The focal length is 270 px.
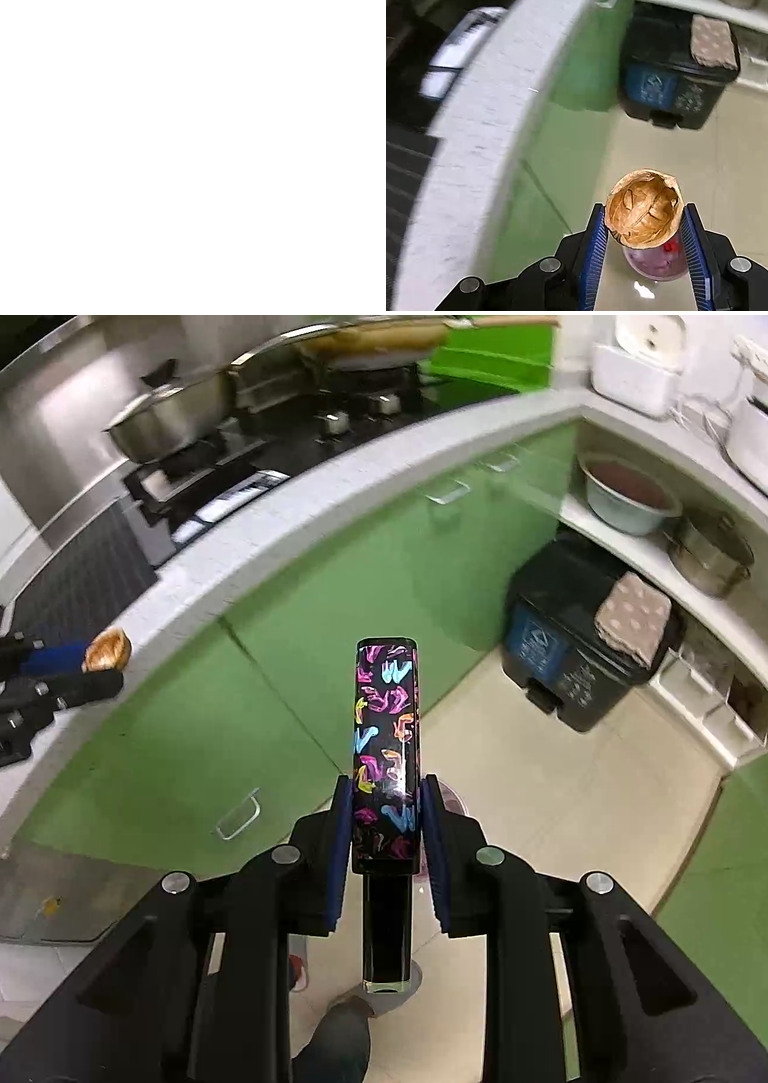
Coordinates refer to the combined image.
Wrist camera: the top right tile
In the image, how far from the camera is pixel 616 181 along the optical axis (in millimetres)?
1028

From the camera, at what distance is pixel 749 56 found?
95.5 centimetres

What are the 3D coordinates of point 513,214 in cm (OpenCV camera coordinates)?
(-7.0, 6.2, 28.5)

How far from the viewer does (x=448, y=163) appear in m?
0.229

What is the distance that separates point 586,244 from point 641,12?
1.052 meters

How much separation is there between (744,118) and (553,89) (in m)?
1.128

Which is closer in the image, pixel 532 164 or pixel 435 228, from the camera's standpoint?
pixel 435 228

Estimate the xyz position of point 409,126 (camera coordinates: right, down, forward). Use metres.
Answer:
(-0.181, -0.027, 0.250)

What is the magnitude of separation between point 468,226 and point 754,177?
1.114 m

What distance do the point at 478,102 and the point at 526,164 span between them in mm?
88

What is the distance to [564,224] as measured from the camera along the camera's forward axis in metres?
0.572

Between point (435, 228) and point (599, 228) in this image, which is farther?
point (435, 228)

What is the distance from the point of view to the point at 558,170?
17.82 inches

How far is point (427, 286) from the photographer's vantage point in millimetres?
182

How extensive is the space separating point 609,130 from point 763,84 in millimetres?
785

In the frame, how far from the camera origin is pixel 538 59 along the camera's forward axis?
0.902ft

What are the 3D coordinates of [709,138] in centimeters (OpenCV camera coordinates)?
(56.2, -7.1, 107.0)

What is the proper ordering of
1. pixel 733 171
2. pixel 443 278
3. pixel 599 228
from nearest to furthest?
pixel 599 228 → pixel 443 278 → pixel 733 171

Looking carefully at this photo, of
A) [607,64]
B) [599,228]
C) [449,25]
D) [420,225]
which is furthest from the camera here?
[607,64]

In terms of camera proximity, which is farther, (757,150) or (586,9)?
(757,150)

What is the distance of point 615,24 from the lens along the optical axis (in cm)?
63.6

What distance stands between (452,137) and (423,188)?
0.054 meters

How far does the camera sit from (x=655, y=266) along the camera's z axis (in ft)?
2.535
